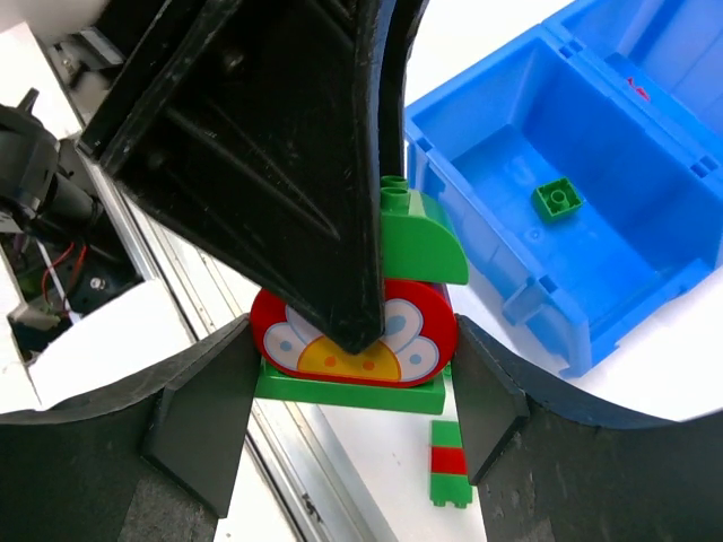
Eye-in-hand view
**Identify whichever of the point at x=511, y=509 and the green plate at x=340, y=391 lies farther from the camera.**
The green plate at x=340, y=391

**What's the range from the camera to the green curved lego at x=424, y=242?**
12.2 centimeters

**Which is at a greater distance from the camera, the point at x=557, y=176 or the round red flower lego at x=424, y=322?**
The point at x=557, y=176

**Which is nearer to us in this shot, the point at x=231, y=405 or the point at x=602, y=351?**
The point at x=231, y=405

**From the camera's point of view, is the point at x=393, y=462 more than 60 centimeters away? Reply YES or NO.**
NO

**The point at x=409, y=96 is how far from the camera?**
47.8 centimeters

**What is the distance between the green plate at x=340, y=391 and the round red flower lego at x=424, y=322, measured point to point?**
3.7 centimeters

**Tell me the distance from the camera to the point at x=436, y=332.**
13.2 centimeters

